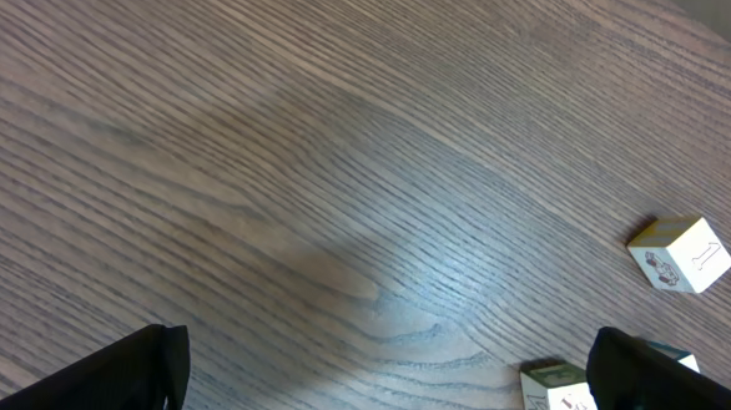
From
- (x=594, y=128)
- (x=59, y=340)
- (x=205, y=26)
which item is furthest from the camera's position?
(x=594, y=128)

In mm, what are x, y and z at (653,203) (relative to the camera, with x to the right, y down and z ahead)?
(177, -1, 243)

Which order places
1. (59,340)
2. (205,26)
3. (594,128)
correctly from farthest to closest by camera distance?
(594,128) → (205,26) → (59,340)

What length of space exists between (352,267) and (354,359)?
48mm

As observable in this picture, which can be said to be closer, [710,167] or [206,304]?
[206,304]

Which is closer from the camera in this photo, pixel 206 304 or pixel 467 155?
pixel 206 304

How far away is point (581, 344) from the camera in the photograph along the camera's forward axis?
0.229 meters

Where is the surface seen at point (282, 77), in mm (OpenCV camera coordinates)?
(-46, -70, 224)

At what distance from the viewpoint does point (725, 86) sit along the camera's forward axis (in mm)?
257

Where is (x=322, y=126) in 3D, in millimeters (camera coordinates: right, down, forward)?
(-24, -43, 224)

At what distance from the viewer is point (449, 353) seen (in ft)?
0.720

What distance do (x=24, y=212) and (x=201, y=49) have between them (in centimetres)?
12.0

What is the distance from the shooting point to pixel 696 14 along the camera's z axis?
10.23 inches

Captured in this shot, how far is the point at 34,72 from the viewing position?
0.686ft

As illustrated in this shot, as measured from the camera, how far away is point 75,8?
215mm

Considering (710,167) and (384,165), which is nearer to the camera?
(384,165)

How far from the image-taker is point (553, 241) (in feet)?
0.764

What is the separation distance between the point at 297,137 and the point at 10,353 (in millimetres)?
173

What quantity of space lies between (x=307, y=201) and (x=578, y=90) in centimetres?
17.7

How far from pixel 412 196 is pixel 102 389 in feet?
0.571

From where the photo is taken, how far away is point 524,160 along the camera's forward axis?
0.236 m

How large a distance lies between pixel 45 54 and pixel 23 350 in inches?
5.85

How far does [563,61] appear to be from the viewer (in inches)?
9.64
